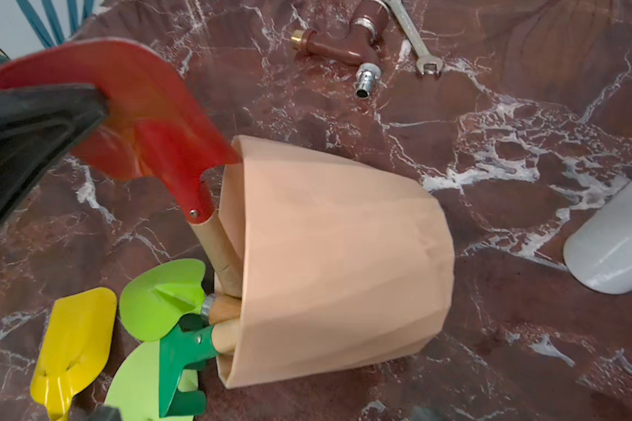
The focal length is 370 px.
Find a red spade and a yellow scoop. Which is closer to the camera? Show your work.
Red spade: pixel (156, 138), depth ≈ 15.8 cm
Yellow scoop: pixel (75, 348), depth ≈ 30.0 cm
Depths: 15.8 < 30.0
Answer: red spade
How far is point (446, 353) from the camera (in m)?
0.27
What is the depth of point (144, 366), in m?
0.30
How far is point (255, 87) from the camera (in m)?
0.43
